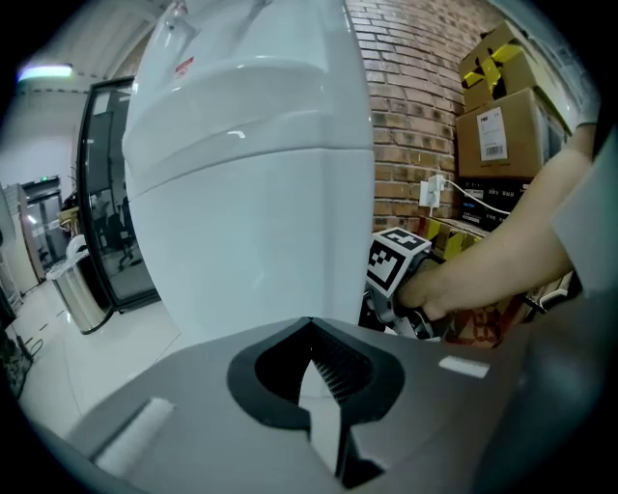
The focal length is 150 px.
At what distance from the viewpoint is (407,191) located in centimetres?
43.0

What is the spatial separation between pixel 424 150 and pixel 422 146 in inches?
0.59

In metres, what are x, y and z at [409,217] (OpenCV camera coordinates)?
(0.370, -0.107, 0.460)

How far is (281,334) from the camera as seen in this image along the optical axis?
0.078 meters

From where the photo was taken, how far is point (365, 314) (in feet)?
0.722

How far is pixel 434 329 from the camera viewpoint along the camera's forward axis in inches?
5.60

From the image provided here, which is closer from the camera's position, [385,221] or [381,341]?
[381,341]

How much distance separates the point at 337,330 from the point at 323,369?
3.8 cm

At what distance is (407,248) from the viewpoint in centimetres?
15.4

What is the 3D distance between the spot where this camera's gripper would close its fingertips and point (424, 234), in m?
0.479

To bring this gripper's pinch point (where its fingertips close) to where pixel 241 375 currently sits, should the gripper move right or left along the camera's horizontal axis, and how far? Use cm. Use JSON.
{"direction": "left", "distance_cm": 3.3}

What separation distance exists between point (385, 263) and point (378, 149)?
43.6 centimetres

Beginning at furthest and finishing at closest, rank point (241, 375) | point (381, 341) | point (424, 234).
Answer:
1. point (424, 234)
2. point (381, 341)
3. point (241, 375)

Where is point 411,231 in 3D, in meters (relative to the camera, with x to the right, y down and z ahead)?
(0.387, -0.059, 0.474)

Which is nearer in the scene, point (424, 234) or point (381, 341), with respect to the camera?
point (381, 341)

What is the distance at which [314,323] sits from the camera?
9.6 centimetres

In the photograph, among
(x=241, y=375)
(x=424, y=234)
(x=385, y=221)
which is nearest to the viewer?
(x=241, y=375)

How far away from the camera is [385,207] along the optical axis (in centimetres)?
46.3

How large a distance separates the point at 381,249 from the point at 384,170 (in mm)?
392

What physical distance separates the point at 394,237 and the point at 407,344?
14.9 centimetres

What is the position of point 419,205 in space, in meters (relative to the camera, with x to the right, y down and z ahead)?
(0.399, -0.150, 0.435)

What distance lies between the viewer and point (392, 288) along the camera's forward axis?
160 mm

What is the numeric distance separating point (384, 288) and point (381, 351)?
12.7 centimetres

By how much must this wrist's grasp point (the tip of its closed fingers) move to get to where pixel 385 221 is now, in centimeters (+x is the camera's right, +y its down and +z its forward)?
(27.0, -14.5, 37.0)

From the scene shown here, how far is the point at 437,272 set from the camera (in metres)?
0.133

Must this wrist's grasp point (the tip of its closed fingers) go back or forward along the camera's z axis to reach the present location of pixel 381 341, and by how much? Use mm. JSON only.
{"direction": "back", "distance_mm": 43}
